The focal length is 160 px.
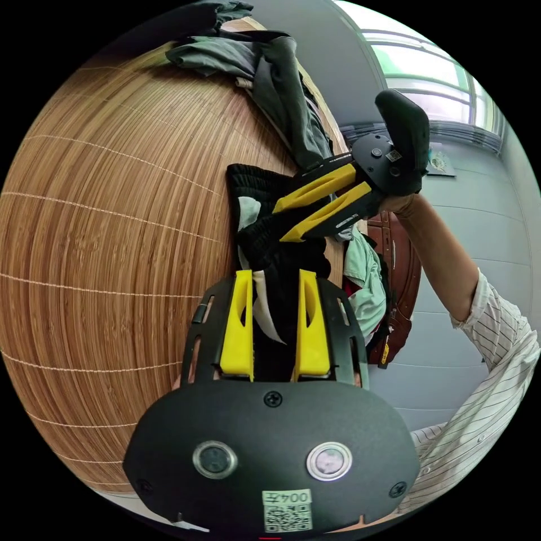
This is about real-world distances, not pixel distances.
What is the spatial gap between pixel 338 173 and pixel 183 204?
0.480ft

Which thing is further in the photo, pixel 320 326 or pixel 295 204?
pixel 295 204

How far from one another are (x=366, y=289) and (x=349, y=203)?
1.746 ft

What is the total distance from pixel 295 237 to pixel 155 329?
138mm

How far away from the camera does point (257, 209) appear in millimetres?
156

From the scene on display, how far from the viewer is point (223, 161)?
13.4 centimetres

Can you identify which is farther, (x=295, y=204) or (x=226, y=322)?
(x=295, y=204)

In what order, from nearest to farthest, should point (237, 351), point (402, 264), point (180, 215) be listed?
1. point (237, 351)
2. point (180, 215)
3. point (402, 264)

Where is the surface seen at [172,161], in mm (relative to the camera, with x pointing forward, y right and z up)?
(94, -80, 92)

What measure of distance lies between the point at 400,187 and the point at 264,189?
143 millimetres

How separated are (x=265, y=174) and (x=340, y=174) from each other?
3.30 inches

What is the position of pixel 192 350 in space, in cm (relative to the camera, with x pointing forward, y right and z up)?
(6.5, -3.8, -3.6)

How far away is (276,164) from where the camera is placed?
0.207 m

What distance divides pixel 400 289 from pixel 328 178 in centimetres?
127.3

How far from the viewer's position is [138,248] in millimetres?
85

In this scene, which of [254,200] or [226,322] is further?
[254,200]

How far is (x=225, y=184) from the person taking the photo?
139 millimetres

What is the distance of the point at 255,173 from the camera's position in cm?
15.4

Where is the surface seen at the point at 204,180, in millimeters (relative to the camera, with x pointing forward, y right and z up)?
(121, -60, 85)

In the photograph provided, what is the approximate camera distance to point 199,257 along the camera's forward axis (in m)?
0.125

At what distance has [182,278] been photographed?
0.374 ft

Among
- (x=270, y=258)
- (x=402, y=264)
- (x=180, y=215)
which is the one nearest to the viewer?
(x=180, y=215)

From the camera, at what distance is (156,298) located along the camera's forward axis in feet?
0.317
